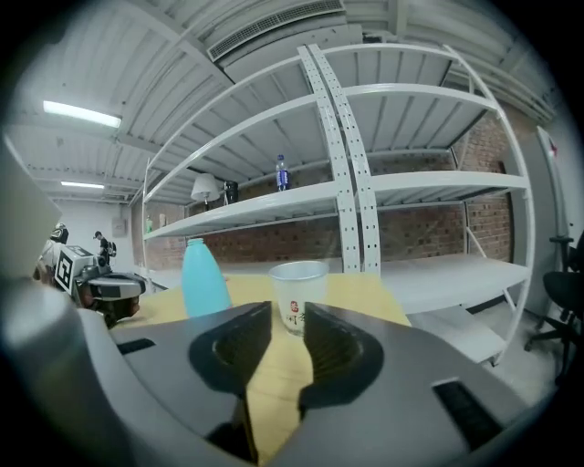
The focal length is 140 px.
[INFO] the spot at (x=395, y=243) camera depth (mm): 886
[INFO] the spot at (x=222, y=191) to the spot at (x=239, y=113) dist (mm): 777
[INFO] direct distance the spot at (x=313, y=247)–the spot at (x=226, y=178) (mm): 970
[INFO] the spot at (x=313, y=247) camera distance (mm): 1110
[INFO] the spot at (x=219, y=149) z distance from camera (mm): 716
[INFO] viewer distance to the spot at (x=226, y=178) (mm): 1125
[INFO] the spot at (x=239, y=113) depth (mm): 831
